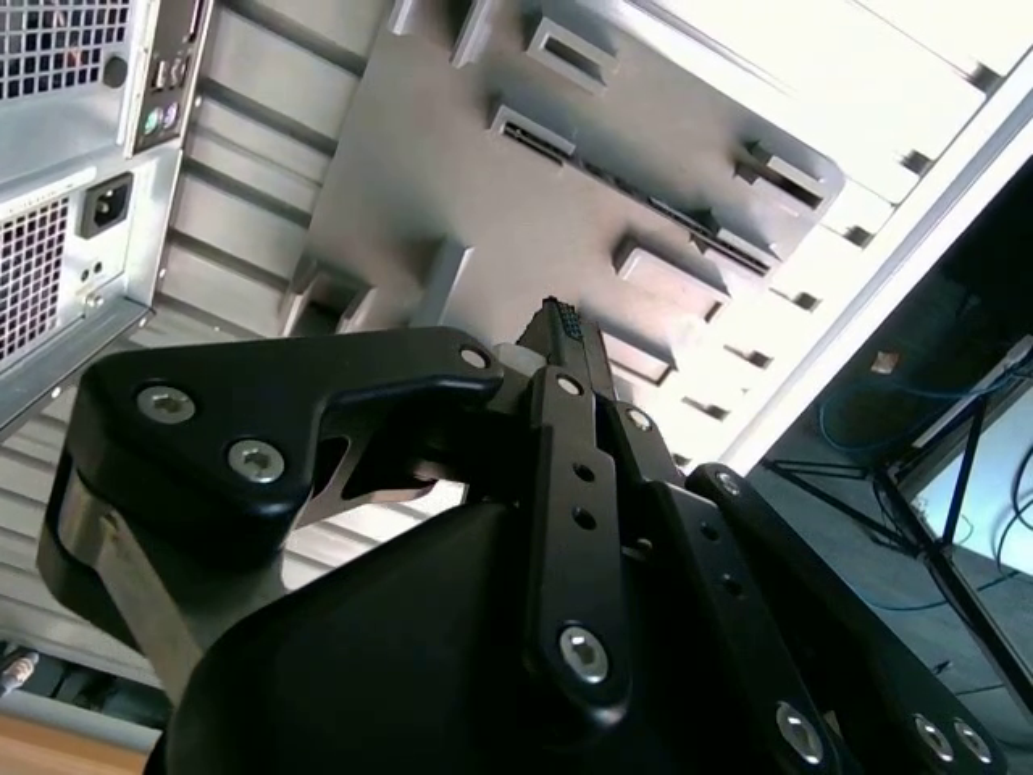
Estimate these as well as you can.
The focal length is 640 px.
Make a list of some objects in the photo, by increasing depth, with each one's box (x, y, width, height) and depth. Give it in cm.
1. computer power supply: [0, 0, 211, 438], 21.6 cm
2. gray metal plate: [307, 2, 536, 355], 29.8 cm
3. black metal stand: [762, 396, 271, 322], 112.9 cm

